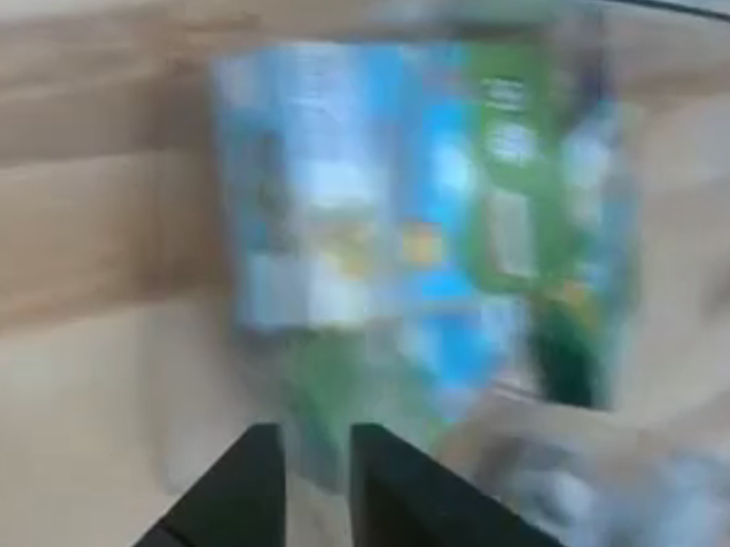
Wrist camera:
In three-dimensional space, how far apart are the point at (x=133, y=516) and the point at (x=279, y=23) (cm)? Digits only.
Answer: 15.7
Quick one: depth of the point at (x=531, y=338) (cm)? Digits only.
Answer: 25.9
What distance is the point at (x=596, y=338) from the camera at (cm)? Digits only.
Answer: 27.5
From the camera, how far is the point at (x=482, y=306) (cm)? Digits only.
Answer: 24.2
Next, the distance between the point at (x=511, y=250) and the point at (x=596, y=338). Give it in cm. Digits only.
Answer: 5.3
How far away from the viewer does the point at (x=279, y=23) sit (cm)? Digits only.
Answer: 24.4
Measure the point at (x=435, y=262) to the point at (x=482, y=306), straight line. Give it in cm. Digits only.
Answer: 2.4
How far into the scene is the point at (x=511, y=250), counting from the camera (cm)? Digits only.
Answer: 24.5
